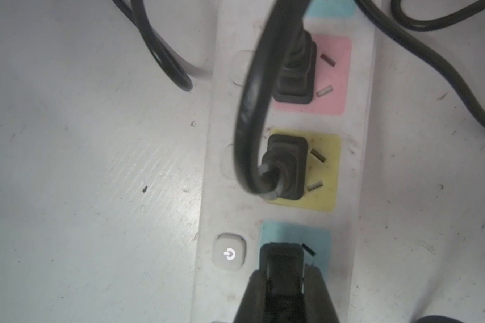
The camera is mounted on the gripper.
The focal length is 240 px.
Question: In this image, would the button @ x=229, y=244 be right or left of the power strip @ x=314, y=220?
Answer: Left

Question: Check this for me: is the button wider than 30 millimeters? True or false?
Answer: False

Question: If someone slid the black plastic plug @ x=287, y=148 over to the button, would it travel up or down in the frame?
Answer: Down

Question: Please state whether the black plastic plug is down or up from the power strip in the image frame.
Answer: Up

